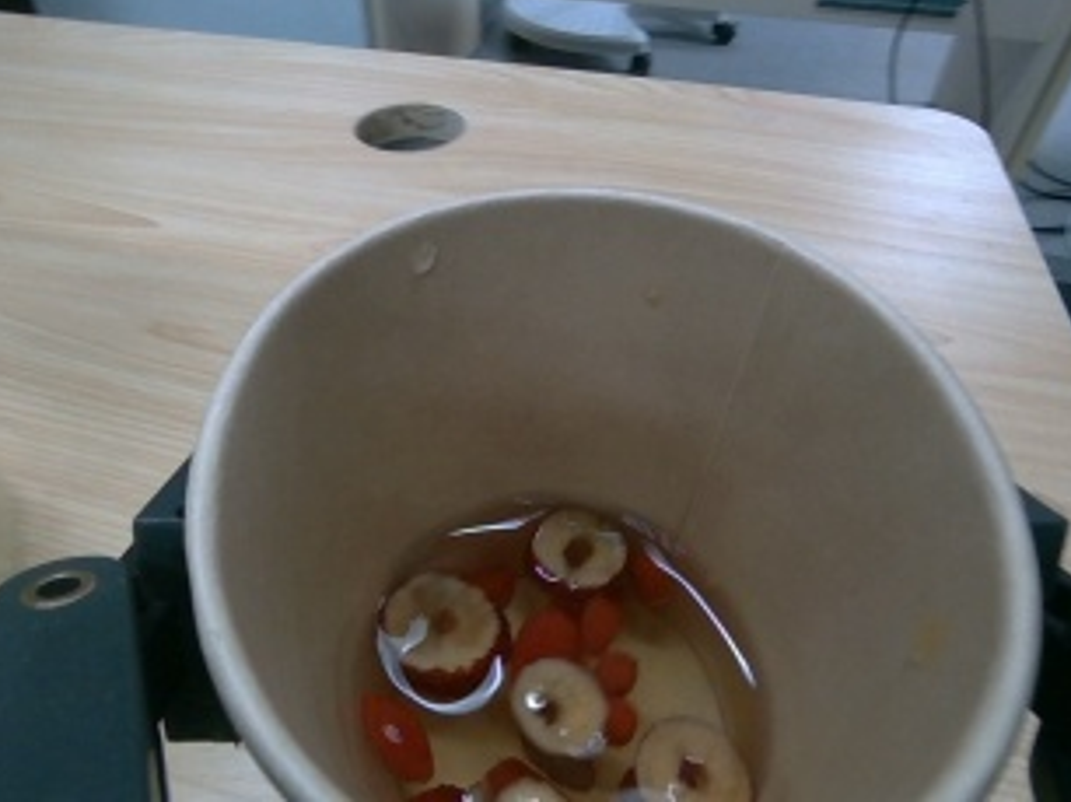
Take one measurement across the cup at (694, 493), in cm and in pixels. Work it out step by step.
Actual span ~ 7.4 cm
Edge pixels: (190, 493), (1016, 493)
Span in pixels = 1016 - 190 = 826 px
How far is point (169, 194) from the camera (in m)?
0.300
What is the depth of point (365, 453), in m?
0.105
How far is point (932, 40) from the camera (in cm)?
152.5
